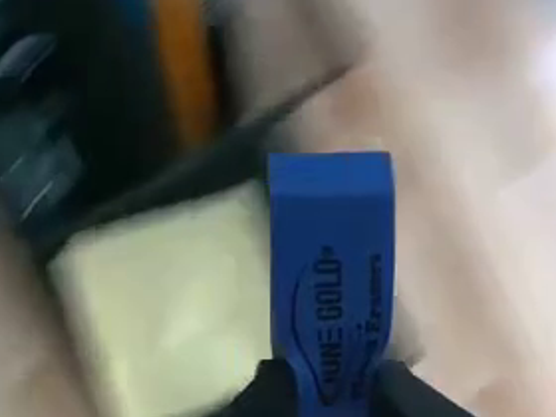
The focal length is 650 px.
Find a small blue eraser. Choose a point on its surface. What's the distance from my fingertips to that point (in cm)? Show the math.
Where the fingertips would meet: at (345, 395), depth ≈ 10.9 cm
Small blue eraser: at (332, 195), depth ≈ 9.7 cm
Forward = object depth - fingertip depth = 9.7 - 10.9 = -1.2 cm
Right of the fingertips ≈ -0.3 cm
Down from the fingertips ≈ -3.2 cm
Straight-line distance = √(forward² + right² + down²) = √((-1.2)² + (-0.3)² + (-3.2)²) = 3.4 cm
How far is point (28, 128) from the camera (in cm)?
23.3
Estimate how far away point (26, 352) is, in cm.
24.3
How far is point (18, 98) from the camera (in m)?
0.23
